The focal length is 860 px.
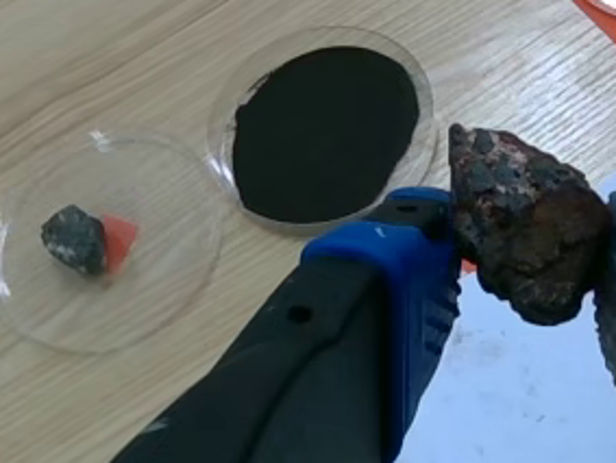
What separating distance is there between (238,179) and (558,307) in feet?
0.685

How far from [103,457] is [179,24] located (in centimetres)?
18.4

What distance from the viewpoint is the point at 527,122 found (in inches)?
12.33

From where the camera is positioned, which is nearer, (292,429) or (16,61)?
(292,429)

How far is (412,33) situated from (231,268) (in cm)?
11.9

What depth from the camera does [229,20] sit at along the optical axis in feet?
1.231

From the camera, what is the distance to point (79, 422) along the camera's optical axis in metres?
0.311

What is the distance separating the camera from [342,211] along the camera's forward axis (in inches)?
12.31

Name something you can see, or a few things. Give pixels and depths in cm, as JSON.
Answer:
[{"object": "small dark stone", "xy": [70, 238], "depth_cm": 32.3}, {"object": "rough brown mineral", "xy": [525, 224], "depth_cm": 13.5}]

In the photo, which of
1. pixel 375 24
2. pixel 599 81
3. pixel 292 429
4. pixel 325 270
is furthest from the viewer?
pixel 375 24

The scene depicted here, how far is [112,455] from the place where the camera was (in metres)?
0.301

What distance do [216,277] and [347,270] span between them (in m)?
0.208

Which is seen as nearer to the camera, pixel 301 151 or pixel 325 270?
pixel 325 270

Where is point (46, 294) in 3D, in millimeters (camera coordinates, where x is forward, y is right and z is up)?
(338, -95, -24)

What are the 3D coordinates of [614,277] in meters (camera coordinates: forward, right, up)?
(0.136, 0.051, -0.008)

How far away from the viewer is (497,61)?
0.329 m

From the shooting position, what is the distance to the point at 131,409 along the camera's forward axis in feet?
1.007

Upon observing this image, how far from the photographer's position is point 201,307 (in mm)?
317
